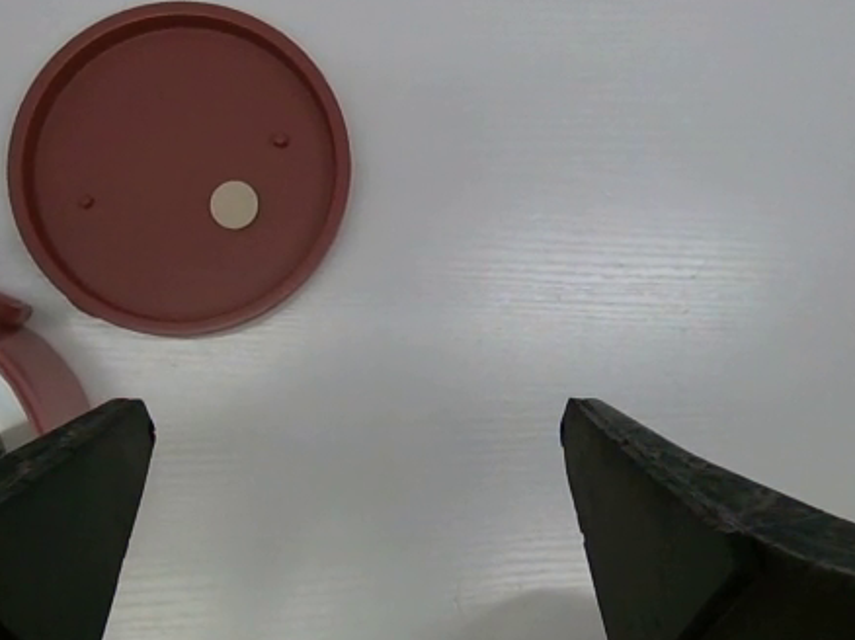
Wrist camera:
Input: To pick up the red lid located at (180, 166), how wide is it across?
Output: Side to side, the width of the red lid located at (180, 166) is about 14.4 cm.
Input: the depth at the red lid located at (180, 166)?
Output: In this image, the depth of the red lid located at (180, 166) is roughly 33.3 cm.
